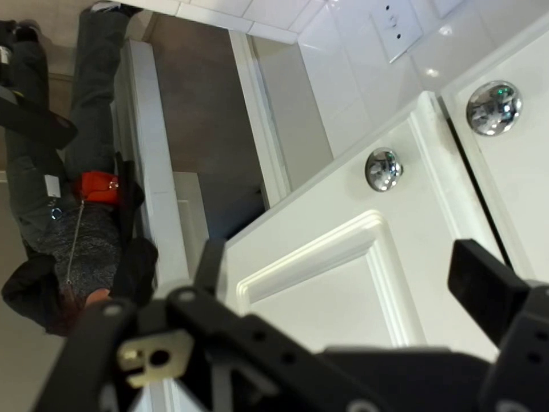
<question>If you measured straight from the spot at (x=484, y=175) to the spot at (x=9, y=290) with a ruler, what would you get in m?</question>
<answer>1.836</answer>
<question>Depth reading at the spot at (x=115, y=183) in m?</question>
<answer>1.792</answer>
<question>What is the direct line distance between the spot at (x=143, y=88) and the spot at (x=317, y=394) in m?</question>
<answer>2.145</answer>
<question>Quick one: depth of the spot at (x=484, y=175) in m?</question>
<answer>0.270</answer>
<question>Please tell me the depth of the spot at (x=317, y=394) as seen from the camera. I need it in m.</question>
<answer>0.073</answer>
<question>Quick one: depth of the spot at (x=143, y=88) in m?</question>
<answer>2.027</answer>
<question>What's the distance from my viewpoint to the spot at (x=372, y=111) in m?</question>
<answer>0.763</answer>
